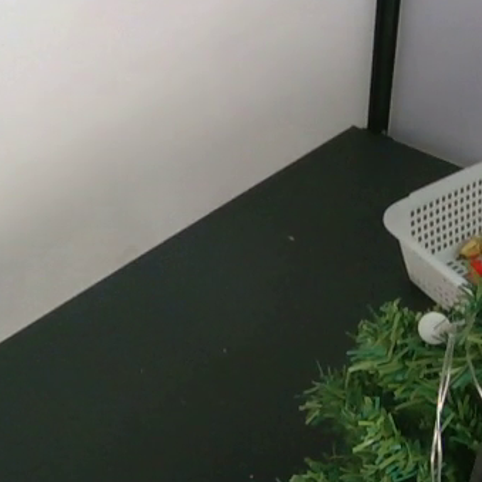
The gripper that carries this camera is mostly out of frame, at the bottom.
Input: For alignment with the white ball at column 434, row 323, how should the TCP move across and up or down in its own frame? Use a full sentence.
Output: To line the gripper up with the white ball at column 434, row 323 in its own frame, it should move 10.6 centimeters right and 6.5 centimeters down.
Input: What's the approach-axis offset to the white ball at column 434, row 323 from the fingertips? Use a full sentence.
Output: Measured along the approach axis, the fingertips are short of the white ball at column 434, row 323 by 16.7 centimeters.
